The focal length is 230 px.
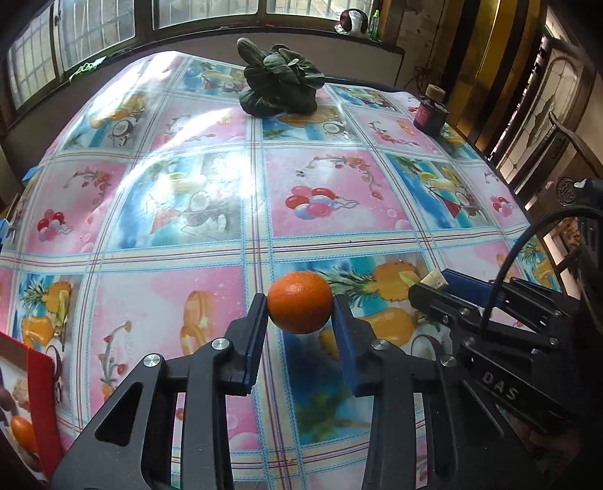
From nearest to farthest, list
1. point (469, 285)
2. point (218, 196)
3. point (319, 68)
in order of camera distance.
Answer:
1. point (469, 285)
2. point (218, 196)
3. point (319, 68)

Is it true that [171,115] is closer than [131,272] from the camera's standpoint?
No

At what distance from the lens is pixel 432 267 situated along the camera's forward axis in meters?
0.177

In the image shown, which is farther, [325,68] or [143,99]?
[325,68]

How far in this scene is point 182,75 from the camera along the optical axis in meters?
0.290

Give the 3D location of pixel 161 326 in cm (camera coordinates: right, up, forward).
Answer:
(-9.1, -5.3, 12.9)

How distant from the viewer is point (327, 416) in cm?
11.0

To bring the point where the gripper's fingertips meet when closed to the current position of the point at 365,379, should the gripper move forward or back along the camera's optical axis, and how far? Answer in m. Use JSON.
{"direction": "back", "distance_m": 0.063}

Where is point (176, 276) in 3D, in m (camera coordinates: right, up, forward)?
(-0.087, -0.021, 0.150)

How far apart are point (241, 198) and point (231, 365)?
0.152m

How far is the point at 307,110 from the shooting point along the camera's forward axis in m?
0.312

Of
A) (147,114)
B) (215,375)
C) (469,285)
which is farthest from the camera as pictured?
(147,114)

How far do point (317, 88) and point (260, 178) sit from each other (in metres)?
0.226

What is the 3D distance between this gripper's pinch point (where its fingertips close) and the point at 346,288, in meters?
0.045

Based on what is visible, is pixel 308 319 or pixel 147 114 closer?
pixel 308 319

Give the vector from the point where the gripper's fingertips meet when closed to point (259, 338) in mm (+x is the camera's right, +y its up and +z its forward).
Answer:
(-16, -4, -39)

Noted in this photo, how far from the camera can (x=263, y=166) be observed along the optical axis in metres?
0.224

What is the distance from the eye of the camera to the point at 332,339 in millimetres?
139

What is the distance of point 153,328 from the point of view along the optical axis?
127mm

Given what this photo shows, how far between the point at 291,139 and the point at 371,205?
0.430 ft

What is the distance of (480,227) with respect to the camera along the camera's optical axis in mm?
214

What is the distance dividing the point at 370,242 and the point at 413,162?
0.168 metres

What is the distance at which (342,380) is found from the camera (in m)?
0.124

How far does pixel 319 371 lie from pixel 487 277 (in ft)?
0.629

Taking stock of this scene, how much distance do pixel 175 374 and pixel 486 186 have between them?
0.420 m

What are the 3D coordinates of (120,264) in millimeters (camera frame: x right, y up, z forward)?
(-146, -14, 148)

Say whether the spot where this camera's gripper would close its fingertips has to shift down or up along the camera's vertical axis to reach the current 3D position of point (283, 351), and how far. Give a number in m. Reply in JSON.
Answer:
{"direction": "down", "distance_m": 0.029}
